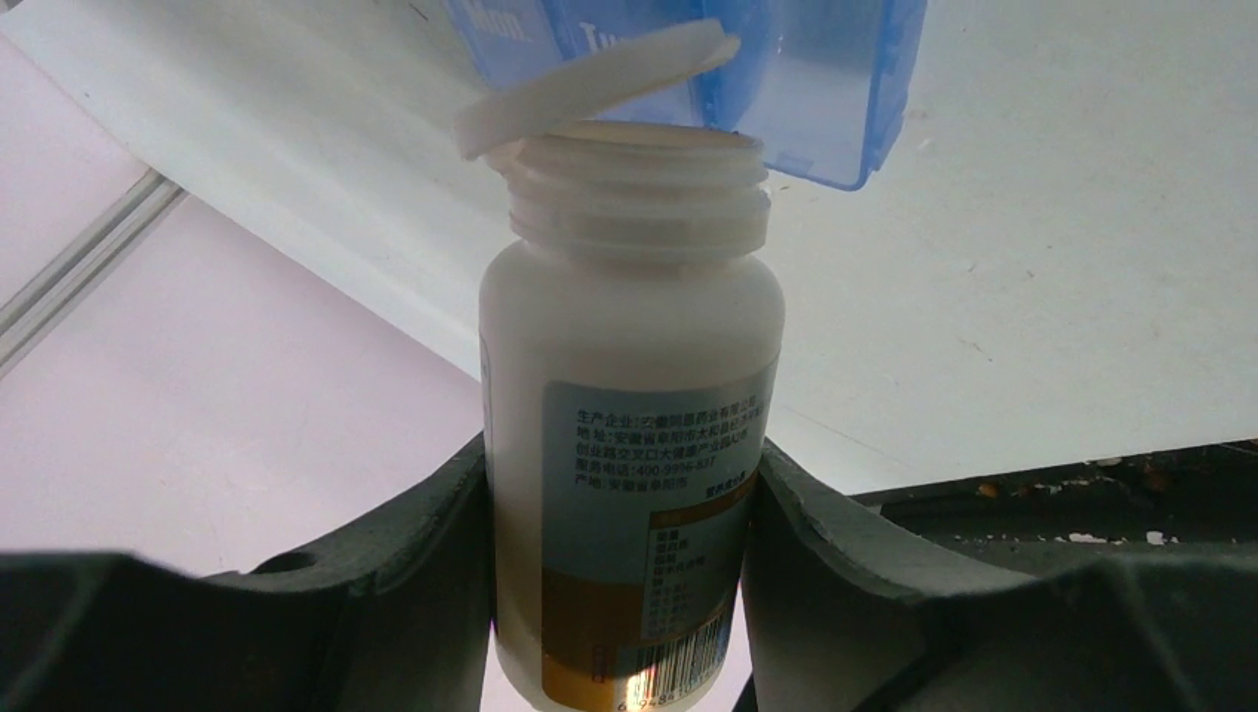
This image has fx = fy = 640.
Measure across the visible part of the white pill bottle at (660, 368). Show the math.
True size ≈ 4.5 cm
Edges: (483, 382), (776, 359)
Apparent size = √((776 - 483)² + (382 - 359)²) = 294 px
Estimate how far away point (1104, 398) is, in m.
0.149
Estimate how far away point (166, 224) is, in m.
0.707
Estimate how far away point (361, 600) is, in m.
0.062
